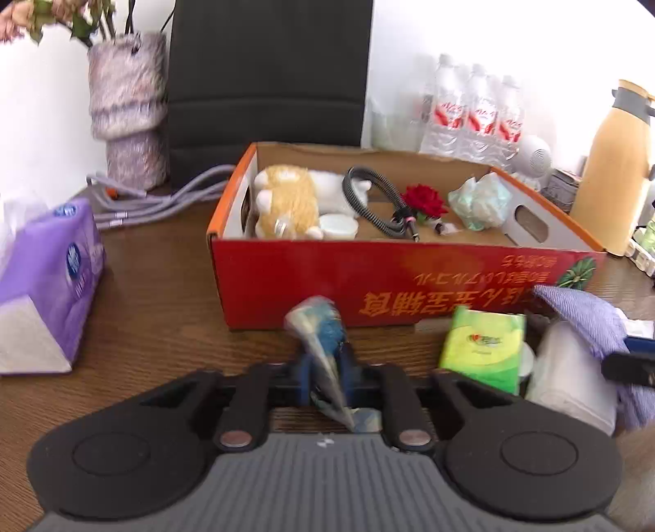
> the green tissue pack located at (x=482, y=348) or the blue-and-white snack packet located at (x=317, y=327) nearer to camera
The blue-and-white snack packet.
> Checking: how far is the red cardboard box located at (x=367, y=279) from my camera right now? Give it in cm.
17.4 cm.
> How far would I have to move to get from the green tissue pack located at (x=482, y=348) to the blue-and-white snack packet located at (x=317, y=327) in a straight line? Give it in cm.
10.2 cm.
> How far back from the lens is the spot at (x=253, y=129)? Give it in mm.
344 mm.
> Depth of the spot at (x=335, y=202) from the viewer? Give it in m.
0.301 m.
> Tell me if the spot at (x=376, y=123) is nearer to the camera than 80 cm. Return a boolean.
True
